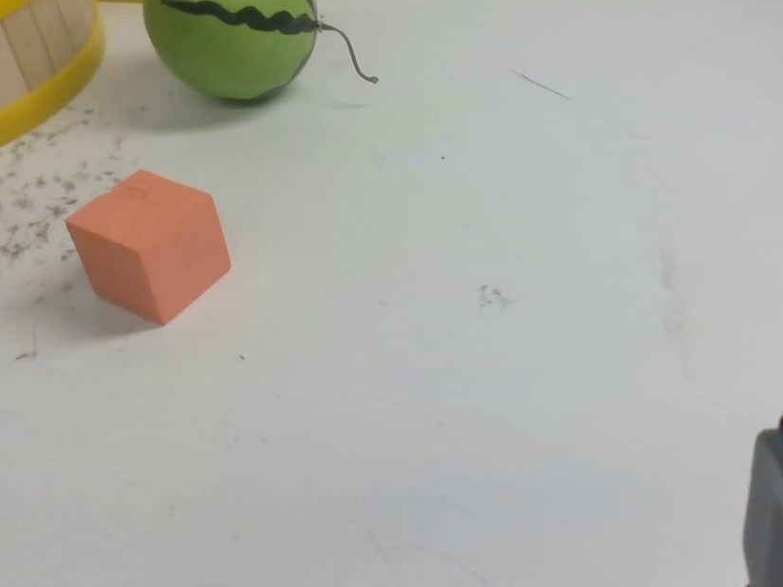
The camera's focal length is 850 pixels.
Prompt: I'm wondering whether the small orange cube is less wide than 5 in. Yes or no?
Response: yes

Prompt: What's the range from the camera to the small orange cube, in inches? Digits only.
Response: 11.4

